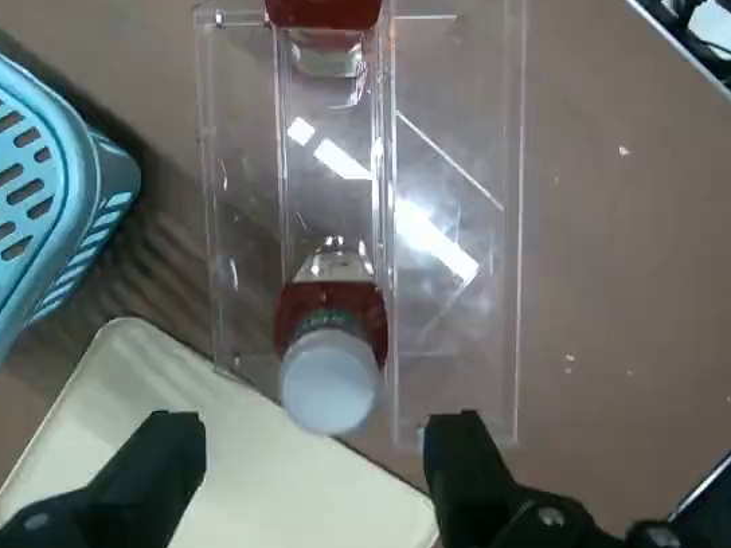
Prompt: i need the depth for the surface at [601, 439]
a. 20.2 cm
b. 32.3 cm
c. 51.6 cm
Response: c. 51.6 cm

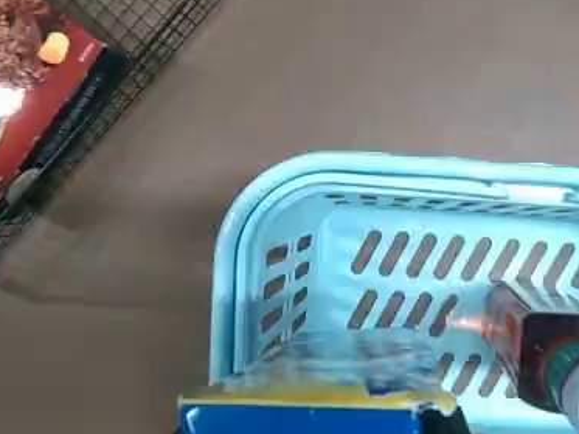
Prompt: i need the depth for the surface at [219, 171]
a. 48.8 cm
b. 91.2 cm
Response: a. 48.8 cm

